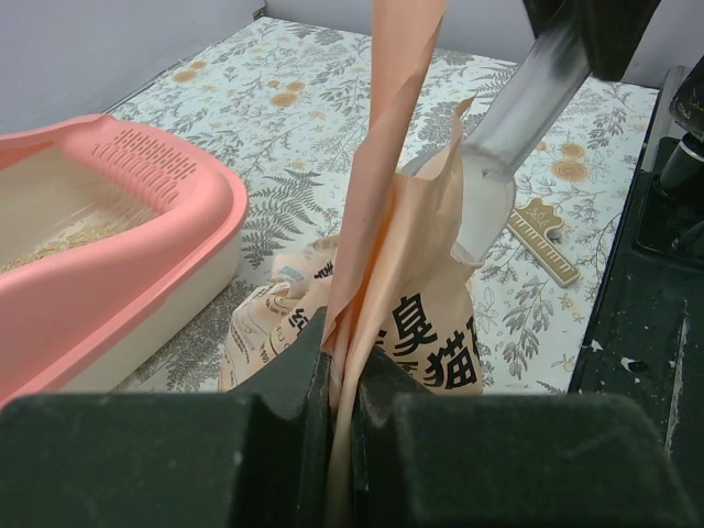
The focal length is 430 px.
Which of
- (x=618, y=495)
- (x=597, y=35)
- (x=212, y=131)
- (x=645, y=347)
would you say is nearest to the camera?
(x=618, y=495)

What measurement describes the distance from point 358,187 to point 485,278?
34.4cm

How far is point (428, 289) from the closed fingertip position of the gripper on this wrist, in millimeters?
37

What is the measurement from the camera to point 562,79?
182 millimetres

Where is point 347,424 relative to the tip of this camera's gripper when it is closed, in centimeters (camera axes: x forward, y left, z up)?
(-6.5, -0.2, -1.3)

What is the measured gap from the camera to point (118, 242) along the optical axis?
300 mm

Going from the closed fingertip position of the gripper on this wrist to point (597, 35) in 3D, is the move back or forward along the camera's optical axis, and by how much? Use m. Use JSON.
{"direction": "forward", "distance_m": 0.023}

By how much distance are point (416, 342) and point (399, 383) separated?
7.9 centimetres

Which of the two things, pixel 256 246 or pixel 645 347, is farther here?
pixel 256 246

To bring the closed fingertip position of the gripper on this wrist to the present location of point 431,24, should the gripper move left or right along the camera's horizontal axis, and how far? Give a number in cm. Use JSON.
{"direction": "right", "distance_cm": 1.8}

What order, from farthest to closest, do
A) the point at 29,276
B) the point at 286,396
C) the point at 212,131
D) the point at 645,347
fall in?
1. the point at 212,131
2. the point at 645,347
3. the point at 29,276
4. the point at 286,396

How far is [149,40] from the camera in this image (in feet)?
2.348

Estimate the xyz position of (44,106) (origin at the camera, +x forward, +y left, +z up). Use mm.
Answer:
(615, 432, 234)

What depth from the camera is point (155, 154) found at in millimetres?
416

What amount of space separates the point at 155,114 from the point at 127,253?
427mm

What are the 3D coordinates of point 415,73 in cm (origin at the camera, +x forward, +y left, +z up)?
(8.1, -1.4, 3.7)

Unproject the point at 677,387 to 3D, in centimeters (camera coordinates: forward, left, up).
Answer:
(32.6, -25.6, -9.2)

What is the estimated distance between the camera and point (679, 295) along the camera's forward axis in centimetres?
38.1

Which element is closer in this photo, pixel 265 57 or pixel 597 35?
pixel 597 35

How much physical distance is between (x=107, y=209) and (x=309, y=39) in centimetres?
49.0

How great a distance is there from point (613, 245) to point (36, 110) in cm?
75.6

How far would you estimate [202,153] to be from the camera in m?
0.422

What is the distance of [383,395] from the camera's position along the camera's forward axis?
7.8cm

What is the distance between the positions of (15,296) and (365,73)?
581 millimetres

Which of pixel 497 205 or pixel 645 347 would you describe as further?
pixel 645 347

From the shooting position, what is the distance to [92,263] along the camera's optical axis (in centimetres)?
28.4

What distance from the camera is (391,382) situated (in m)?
0.085
